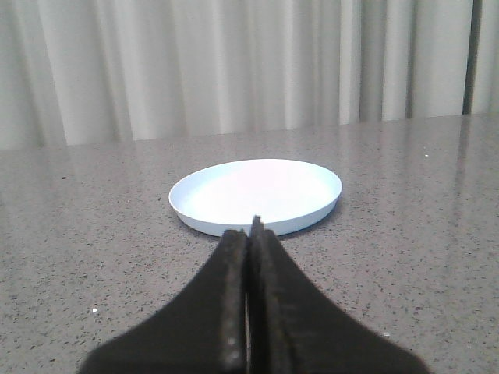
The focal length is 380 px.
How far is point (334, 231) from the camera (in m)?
0.348
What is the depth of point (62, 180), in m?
0.551
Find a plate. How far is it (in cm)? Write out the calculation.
Location: (291, 194)
Opposite edges: (169, 198), (338, 196)
Span in the image = √((338 - 169)² + (198 - 196)²) = 169 px
Real span ≈ 17.5 cm
Depth = focal length · real span / span in the image = 380 · 17.5 / 169 = 39.3 cm
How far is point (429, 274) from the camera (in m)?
0.278
